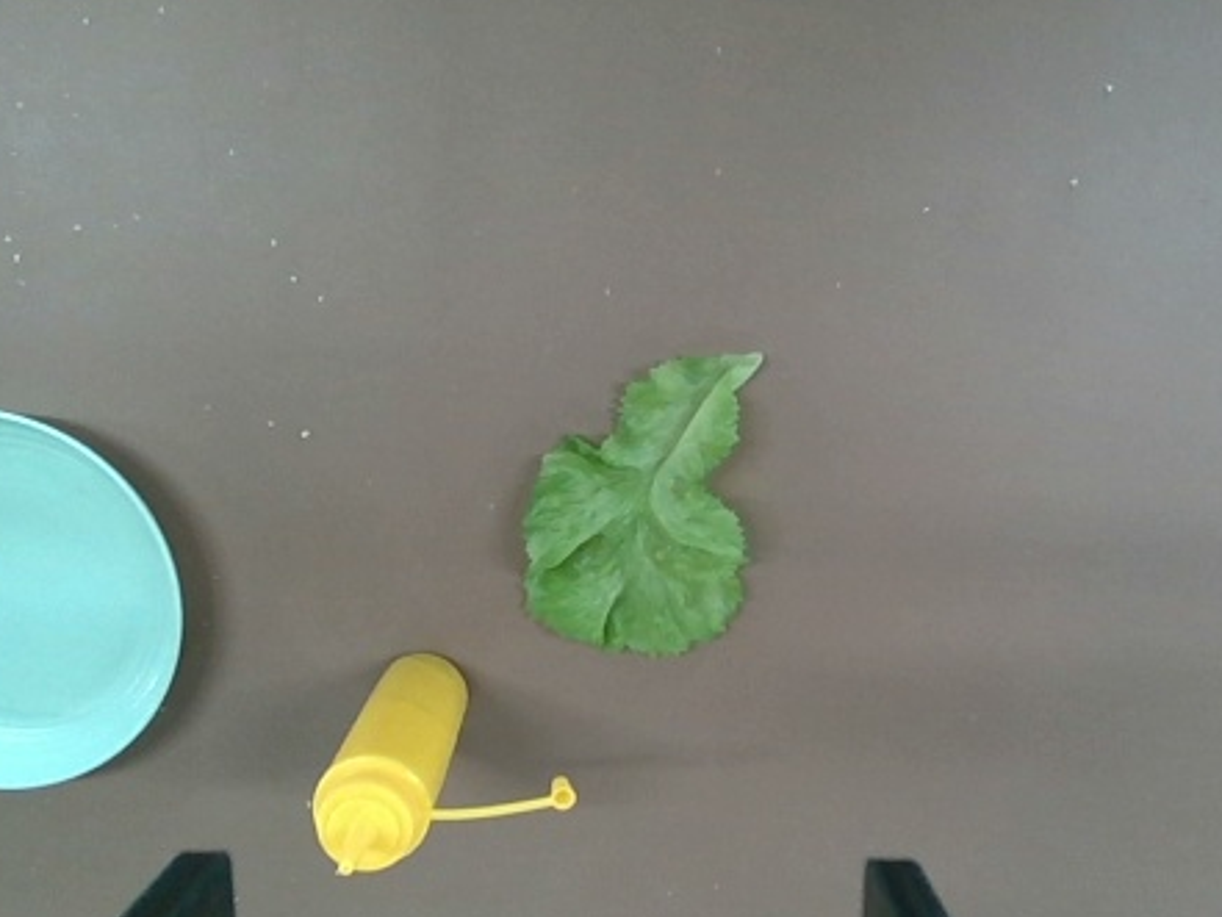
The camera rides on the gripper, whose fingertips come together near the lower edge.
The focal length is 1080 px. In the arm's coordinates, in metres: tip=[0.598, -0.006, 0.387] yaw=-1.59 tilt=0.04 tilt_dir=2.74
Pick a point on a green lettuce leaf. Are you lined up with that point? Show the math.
Green lettuce leaf: pixel (641, 516)
Going straight down, the gripper lands at: (612, 501)
Error right in the picture ≈ 0.014 m
Error up in the picture ≈ -0.009 m
Picture right, in the arm's axes = (cos(yaw), sin(yaw)) = (cos(-1.59), sin(-1.59)) = (-0.019, -1.000)
Picture up, in the arm's axes = (-sin(yaw), cos(yaw)) = (1.000, -0.019)
Move = error right * picture right + error up * picture up = 0.014 * (-0.019, -1.000) + (-0.009) * (1.000, -0.019) = (-0.009, -0.014) m
New position = tip + move = (0.598, -0.006) + (-0.009, -0.014) = (0.589, -0.020) m
Distance to move = sqrt((-0.009)^2 + (-0.014)^2) = 0.017 m
Lined up (within 0.02 m)? 0.017 < 0.02, so yes
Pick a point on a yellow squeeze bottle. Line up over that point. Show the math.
Yellow squeeze bottle: pixel (394, 763)
Going straight down, the gripper lands at: (612, 501)
Error right in the picture ≈ -0.086 m
Error up in the picture ≈ -0.089 m
Picture right, in the arm's axes = (cos(yaw), sin(yaw)) = (cos(-1.59), sin(-1.59)) = (-0.019, -1.000)
Picture up, in the arm's axes = (-sin(yaw), cos(yaw)) = (1.000, -0.019)
Move = error right * picture right + error up * picture up = -0.086 * (-0.019, -1.000) + (-0.089) * (1.000, -0.019) = (-0.087, 0.088) m
New position = tip + move = (0.598, -0.006) + (-0.087, 0.088) = (0.511, 0.082) m
Distance to move = sqrt((-0.087)^2 + 0.088^2) = 0.124 m
Lined up before the move (within 0.02 m)? 0.124 >= 0.02, so no
